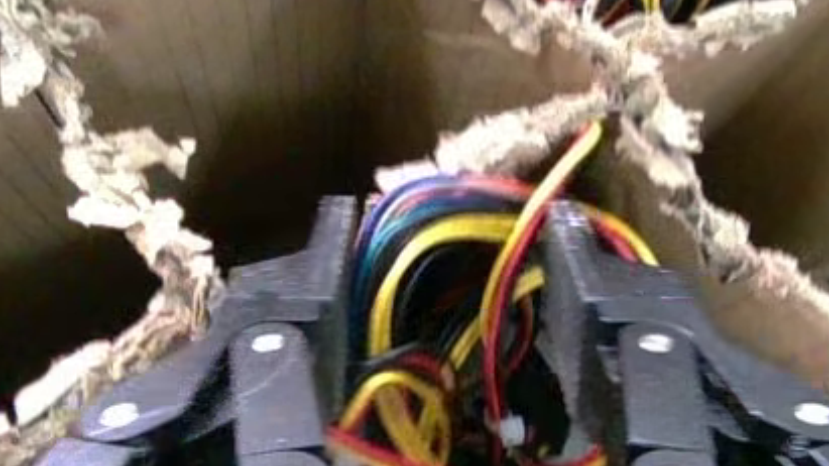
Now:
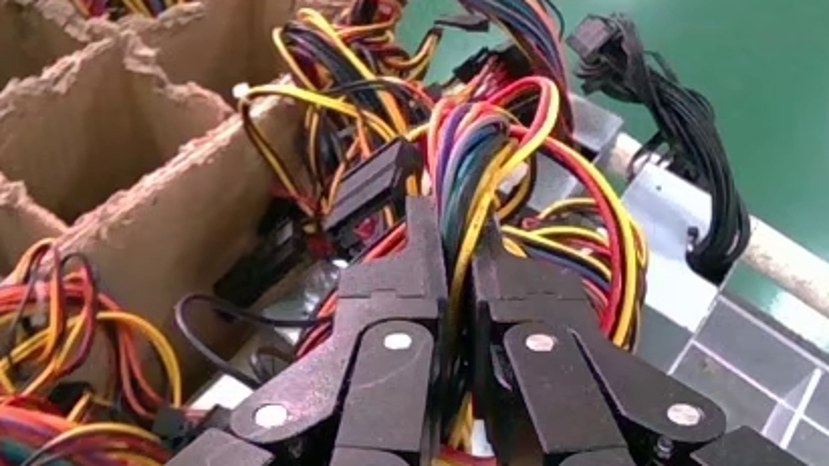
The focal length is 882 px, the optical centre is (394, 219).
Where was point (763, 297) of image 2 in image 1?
out of view
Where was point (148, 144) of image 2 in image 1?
hidden
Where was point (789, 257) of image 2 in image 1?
out of view
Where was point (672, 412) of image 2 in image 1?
on the gripper
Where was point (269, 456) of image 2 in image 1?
on the gripper
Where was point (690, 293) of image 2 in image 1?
out of view
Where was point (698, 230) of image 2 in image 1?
out of view
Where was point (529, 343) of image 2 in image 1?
on the gripper
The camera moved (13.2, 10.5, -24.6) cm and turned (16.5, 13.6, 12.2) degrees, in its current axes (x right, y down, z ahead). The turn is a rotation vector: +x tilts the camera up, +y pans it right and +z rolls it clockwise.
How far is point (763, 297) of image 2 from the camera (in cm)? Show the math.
Match in image 1: out of view, so can't triangulate
Depth: about 55.7 cm
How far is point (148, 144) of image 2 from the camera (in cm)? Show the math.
Match in image 1: hidden, so can't triangulate
Depth: about 44.8 cm
